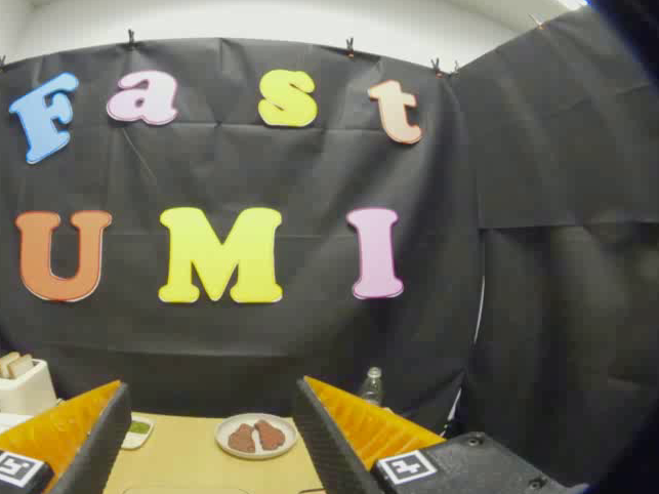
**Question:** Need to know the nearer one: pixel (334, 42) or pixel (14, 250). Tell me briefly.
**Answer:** Pixel (14, 250) sits closer.

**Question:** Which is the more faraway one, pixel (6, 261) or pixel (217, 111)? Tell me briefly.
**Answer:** That would be pixel (217, 111).

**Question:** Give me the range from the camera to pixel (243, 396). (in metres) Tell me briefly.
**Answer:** 0.856 meters or so.

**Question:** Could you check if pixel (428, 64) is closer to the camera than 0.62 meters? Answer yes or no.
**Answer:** No

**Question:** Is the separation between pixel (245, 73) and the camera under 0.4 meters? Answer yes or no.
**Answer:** No

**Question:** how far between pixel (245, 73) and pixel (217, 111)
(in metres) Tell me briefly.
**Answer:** Looks like 0.218 meters.

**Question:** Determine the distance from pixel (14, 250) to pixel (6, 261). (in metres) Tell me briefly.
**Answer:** Best guess: 0.049 meters.

